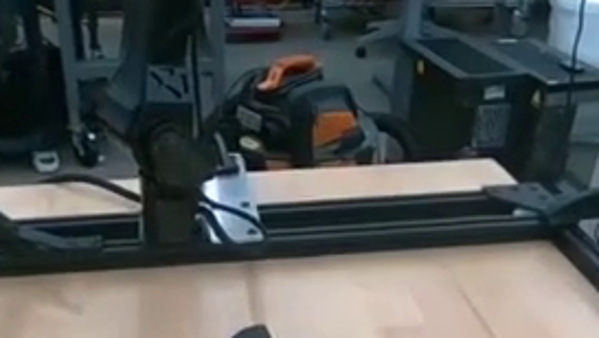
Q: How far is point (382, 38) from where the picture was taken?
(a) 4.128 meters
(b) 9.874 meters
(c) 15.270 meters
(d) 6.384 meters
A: a
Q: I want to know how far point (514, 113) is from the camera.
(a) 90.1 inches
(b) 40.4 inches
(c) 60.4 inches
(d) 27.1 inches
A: a
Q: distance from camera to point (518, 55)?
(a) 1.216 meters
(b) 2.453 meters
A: b
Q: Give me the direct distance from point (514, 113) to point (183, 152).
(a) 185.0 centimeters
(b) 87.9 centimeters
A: a
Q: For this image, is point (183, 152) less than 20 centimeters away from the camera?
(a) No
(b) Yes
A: a
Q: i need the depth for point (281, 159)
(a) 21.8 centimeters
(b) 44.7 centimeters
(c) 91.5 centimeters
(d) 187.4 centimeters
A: d
